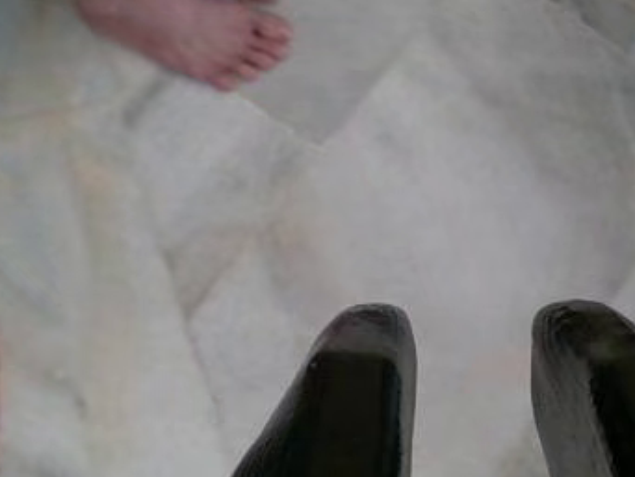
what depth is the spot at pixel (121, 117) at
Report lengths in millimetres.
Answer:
853 mm.
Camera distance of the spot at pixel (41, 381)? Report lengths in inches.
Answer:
30.4 in.
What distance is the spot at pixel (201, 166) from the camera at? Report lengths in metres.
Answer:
0.814 m.
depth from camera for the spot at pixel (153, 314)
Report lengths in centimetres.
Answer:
77.2 cm.
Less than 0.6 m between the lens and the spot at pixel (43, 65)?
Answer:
Nope.
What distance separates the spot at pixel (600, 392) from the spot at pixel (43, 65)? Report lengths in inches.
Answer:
36.0 in.
